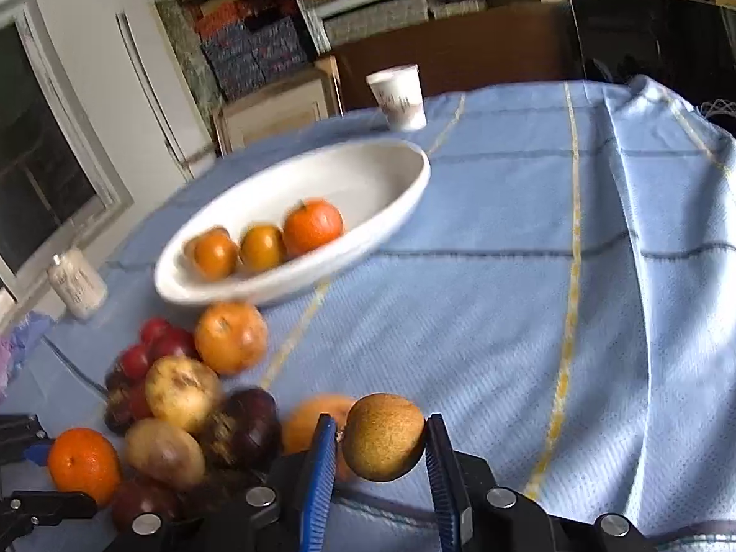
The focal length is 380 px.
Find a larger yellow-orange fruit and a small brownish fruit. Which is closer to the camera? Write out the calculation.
Larger yellow-orange fruit: at (229, 335), depth ≈ 20.7 cm
Small brownish fruit: at (381, 442), depth ≈ 11.5 cm
Compare the depths: 11.5 < 20.7
Closer: small brownish fruit
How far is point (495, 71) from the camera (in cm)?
101.3
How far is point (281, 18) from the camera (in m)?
1.161
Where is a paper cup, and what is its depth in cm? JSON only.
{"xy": [395, 86], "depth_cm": 43.6}
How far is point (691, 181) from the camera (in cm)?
21.7
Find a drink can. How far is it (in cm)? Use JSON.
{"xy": [74, 279], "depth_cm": 37.1}
